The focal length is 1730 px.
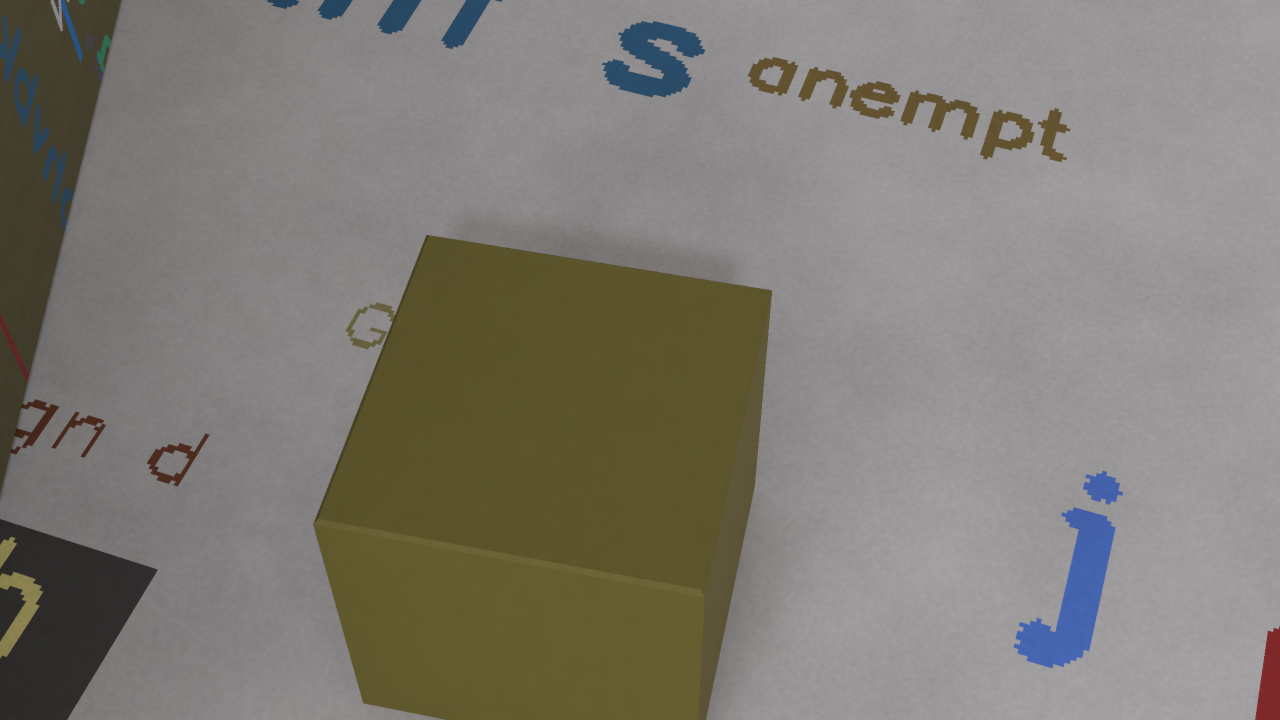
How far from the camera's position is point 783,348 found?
0.261m

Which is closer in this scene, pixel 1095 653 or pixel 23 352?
pixel 1095 653

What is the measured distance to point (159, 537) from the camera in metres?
0.240

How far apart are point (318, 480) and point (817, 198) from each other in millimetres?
93

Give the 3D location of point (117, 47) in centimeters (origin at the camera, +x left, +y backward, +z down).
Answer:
(9.1, -30.3, -5.5)

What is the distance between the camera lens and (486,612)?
19.8 cm

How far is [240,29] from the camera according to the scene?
305 millimetres

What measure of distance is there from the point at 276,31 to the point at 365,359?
7.7 centimetres

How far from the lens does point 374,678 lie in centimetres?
21.8

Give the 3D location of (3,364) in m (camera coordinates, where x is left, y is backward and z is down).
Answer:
(0.091, -0.246, 0.001)

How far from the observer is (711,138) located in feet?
0.946

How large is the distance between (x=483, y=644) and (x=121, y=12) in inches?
6.28

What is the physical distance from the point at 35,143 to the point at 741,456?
12.6 cm

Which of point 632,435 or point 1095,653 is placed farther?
point 1095,653

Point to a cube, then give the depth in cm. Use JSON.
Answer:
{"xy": [547, 489], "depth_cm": 19.3}

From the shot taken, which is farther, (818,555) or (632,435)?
(818,555)

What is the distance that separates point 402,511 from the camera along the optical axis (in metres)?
0.191

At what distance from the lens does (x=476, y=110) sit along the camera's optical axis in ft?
0.960
